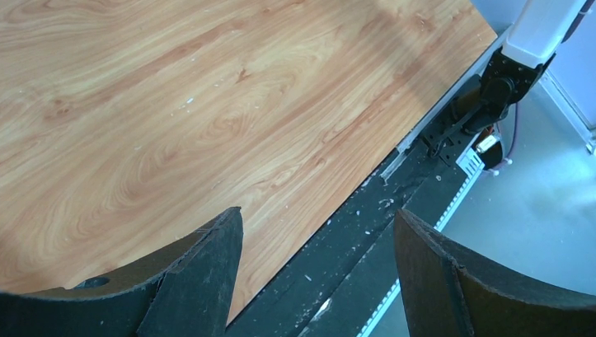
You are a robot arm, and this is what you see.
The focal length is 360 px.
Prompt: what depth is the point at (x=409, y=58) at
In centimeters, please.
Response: 57.0

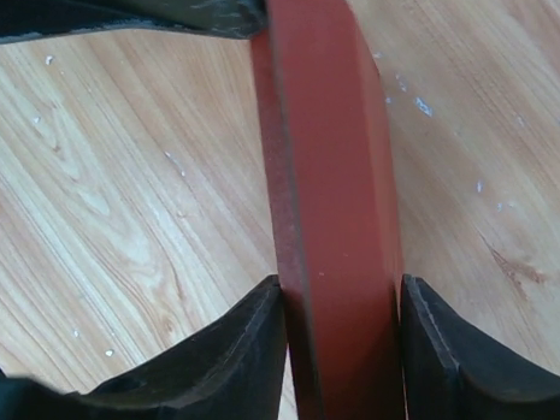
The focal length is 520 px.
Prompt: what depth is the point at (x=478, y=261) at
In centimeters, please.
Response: 19.3

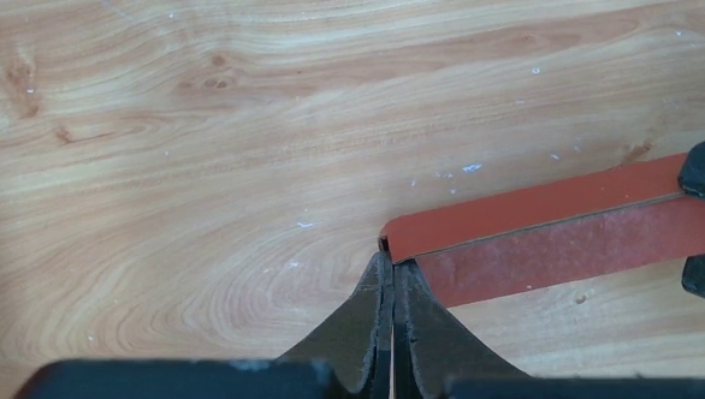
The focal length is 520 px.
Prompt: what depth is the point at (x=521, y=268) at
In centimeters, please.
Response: 14.3

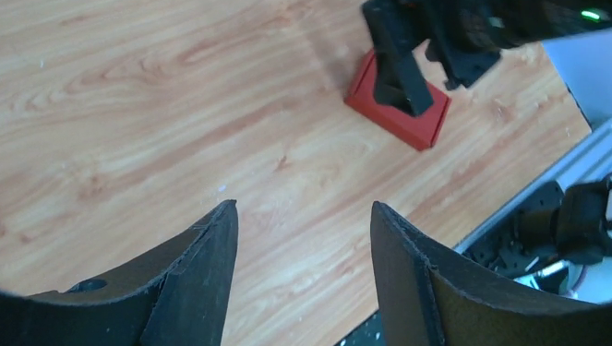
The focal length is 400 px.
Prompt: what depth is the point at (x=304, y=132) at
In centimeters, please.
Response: 47.8

